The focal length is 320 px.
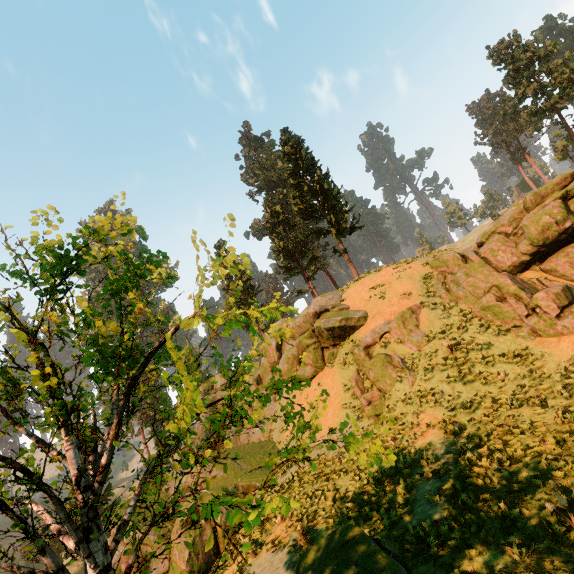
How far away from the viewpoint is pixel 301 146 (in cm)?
3009

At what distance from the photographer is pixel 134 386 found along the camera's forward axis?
403cm

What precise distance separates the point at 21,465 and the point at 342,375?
16859mm

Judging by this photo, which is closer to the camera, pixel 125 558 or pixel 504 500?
pixel 504 500

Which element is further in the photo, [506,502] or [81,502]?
[506,502]

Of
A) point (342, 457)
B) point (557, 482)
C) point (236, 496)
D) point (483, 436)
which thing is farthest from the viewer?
point (236, 496)

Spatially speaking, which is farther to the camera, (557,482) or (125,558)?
(125,558)

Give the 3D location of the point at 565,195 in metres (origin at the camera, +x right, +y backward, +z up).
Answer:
(13.49, -15.83, 4.41)

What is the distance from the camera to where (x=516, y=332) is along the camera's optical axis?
1373 centimetres

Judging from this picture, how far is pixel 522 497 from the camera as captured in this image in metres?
7.96

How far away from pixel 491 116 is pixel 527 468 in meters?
77.5

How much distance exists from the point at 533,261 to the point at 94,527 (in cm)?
1966

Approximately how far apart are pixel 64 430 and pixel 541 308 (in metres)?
15.8

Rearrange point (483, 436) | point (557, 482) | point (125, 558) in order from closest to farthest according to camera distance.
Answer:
point (557, 482)
point (483, 436)
point (125, 558)

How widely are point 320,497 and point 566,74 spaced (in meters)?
47.9

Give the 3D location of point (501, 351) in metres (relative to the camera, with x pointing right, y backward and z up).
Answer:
(8.99, -13.48, -2.73)

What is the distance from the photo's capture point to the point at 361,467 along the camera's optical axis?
12.9m

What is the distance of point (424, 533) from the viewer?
8.47 m

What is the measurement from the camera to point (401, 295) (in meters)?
19.0

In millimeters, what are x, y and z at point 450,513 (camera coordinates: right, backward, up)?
(4460, -8641, -6199)

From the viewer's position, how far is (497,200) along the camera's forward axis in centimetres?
7108

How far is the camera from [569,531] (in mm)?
6688

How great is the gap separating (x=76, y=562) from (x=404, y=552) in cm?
5741
